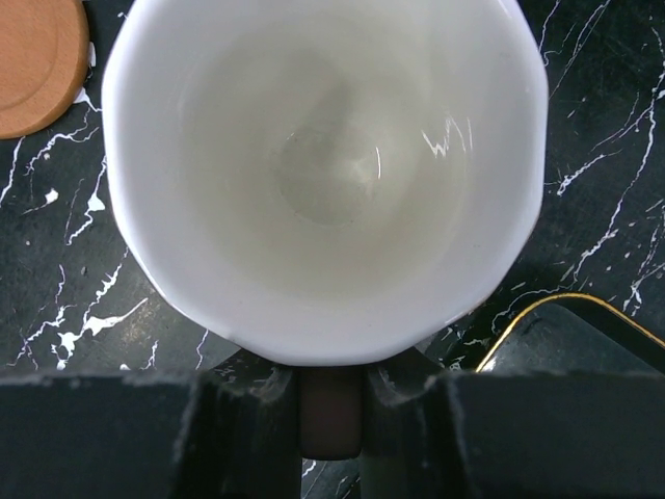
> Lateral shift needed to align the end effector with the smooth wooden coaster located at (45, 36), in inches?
Best guess: 4.9 in left.
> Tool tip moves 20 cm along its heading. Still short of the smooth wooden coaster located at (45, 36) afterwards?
No
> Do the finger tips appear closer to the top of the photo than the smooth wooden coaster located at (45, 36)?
No.
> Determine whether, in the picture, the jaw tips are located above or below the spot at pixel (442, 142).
In the picture, the jaw tips are below the spot at pixel (442, 142).
